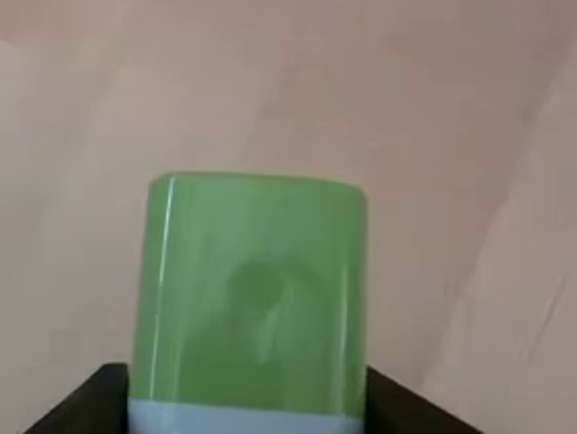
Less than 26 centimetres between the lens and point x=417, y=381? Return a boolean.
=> true
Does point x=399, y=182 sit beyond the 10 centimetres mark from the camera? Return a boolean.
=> true
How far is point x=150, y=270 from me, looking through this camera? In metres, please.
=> I'd estimate 0.088 metres.
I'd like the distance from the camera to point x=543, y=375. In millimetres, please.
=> 150 millimetres, roughly.
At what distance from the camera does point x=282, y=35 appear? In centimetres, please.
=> Point x=282, y=35 sits about 16.3 centimetres away.
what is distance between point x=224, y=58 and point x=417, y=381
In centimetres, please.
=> approx 8.4 centimetres
